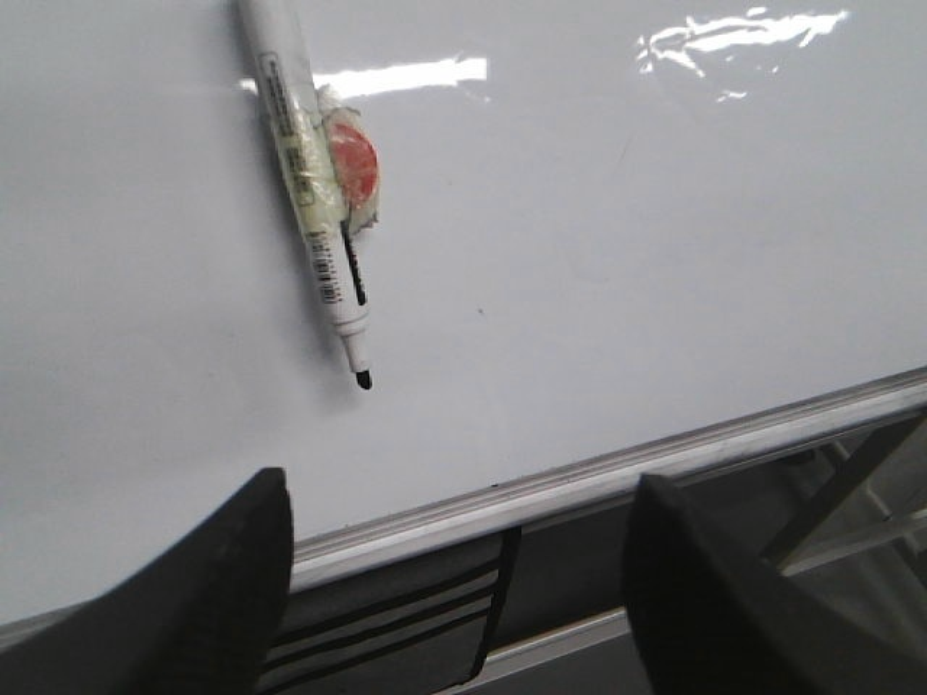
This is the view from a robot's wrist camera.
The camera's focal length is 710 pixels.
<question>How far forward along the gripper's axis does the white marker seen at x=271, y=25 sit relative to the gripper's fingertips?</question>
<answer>12.1 centimeters</answer>
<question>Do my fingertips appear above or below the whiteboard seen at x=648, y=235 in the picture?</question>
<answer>below</answer>
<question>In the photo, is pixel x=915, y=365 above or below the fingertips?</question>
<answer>above</answer>
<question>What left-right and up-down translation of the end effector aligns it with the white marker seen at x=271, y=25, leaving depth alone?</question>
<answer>5.2 centimeters left, 7.8 centimeters up</answer>
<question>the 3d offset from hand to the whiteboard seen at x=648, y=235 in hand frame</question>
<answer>7.6 centimeters right, 0.4 centimeters up, 17.8 centimeters forward</answer>
